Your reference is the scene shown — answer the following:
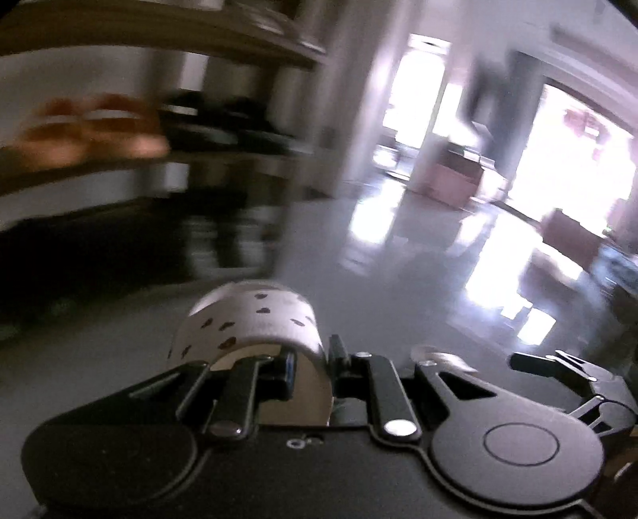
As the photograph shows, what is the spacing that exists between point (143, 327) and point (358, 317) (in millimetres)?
413

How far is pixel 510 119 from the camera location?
2495 mm

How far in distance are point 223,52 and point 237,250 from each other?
0.390 meters

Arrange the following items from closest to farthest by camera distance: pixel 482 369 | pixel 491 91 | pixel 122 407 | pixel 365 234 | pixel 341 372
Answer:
pixel 122 407
pixel 341 372
pixel 482 369
pixel 365 234
pixel 491 91

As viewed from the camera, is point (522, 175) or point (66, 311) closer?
point (66, 311)

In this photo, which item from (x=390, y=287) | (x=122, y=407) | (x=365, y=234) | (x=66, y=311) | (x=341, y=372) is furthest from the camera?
(x=365, y=234)

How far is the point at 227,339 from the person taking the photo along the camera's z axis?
11.5cm

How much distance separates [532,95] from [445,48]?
1332 mm

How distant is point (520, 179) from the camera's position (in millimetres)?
2780

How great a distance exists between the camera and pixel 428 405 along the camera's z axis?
0.245 ft

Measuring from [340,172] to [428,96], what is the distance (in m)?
1.715

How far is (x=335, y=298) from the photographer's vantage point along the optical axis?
65.0cm

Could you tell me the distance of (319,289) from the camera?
0.669 metres

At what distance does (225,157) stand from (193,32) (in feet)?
0.749

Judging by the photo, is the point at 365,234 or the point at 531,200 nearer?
the point at 365,234

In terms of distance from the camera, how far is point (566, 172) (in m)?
2.414

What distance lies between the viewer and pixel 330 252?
84.8 centimetres

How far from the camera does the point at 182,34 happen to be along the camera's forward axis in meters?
0.320

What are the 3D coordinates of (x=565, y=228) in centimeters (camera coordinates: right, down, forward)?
(233.6, -44.0, 212.8)

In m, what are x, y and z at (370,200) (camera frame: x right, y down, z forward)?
(0.263, -0.394, 1.557)

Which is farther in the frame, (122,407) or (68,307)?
(68,307)

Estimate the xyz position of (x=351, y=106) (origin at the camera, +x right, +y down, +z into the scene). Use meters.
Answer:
(0.130, -0.731, 1.154)

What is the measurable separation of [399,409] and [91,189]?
2.489 ft
